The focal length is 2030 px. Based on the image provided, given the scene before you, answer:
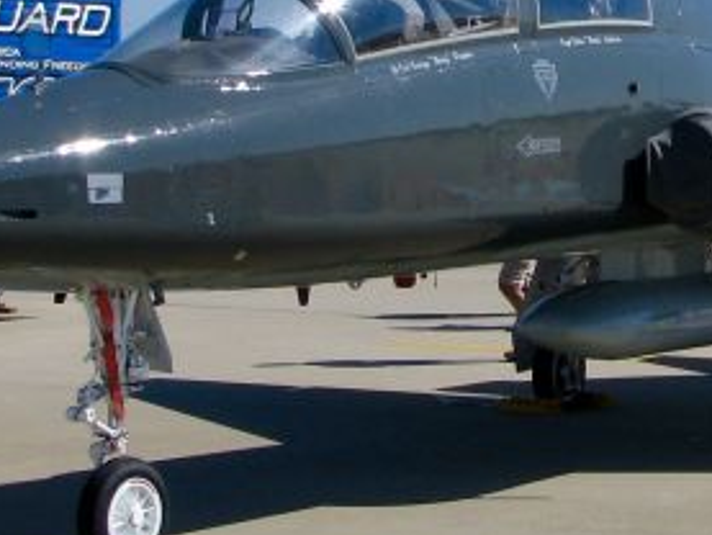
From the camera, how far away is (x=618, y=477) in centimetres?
1093

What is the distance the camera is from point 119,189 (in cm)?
801

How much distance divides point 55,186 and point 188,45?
118 cm

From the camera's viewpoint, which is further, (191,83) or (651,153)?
(651,153)

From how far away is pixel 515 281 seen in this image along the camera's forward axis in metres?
17.1

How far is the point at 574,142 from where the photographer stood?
33.6 feet

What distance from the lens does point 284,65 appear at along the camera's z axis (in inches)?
348

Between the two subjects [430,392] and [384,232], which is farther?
[430,392]

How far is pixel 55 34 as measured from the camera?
69.6ft

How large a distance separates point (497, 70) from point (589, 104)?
2.35ft

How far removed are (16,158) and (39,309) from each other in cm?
1476

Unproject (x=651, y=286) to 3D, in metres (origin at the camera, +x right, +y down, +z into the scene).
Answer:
(1.59, 0.10, 10.85)

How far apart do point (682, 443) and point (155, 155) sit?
5.18 metres

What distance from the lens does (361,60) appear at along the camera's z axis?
30.0 ft

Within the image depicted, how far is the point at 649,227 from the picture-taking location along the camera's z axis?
1077 cm

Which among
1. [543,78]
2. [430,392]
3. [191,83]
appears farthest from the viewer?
[430,392]

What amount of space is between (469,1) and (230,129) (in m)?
1.96

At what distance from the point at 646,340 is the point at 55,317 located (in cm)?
1173

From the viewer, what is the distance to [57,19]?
2123 cm

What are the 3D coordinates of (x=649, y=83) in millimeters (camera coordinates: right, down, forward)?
(1567, -982, 10779)

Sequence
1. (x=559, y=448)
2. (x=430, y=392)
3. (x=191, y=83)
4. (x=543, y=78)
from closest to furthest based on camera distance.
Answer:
(x=191, y=83) → (x=543, y=78) → (x=559, y=448) → (x=430, y=392)

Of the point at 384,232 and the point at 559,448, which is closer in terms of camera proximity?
the point at 384,232

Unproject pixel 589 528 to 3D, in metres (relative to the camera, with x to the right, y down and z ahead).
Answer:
(1.08, 1.20, 9.39)
